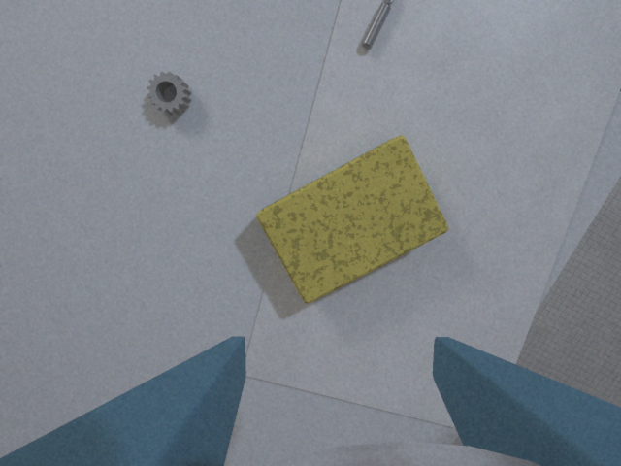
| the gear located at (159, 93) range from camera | 0.27 meters. |
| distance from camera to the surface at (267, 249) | 0.30 meters. |
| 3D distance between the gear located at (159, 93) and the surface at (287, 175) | 0.11 meters. |
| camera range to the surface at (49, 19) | 0.27 meters. |
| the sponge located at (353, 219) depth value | 0.26 meters. |
